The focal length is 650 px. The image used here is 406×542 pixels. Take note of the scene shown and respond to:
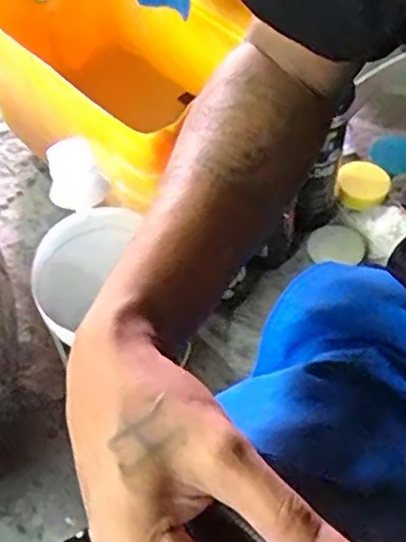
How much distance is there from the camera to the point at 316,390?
14.88 inches

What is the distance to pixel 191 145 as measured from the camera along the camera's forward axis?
14.18 inches

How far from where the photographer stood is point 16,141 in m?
1.03

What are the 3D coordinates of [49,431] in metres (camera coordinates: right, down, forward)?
(-0.171, 0.180, 0.753)

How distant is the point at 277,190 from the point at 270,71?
71 millimetres

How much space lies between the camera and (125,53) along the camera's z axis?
1.00 meters

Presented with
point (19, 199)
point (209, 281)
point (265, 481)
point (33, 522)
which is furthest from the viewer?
point (19, 199)

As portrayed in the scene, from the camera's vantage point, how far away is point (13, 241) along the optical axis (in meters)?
0.92

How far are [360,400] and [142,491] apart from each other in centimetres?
16.6

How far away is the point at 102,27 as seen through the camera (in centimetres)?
96.0

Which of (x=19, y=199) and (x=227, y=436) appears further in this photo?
(x=19, y=199)

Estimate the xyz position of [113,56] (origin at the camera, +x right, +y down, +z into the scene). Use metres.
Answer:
(-0.133, -0.322, 0.990)

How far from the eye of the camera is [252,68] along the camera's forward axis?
0.38 metres

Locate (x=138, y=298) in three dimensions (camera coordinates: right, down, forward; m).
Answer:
(-0.029, 0.012, 0.296)

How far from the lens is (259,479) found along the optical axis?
0.25m

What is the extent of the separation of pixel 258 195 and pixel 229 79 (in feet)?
0.24

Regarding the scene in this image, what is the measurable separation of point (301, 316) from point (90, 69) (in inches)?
26.93

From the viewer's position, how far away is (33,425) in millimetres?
742

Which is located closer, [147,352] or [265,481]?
[265,481]

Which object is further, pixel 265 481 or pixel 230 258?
pixel 230 258

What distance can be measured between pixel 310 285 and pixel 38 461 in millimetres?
448

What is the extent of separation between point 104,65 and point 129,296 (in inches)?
30.31

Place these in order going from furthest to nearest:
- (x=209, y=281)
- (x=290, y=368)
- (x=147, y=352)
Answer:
(x=290, y=368) > (x=209, y=281) > (x=147, y=352)
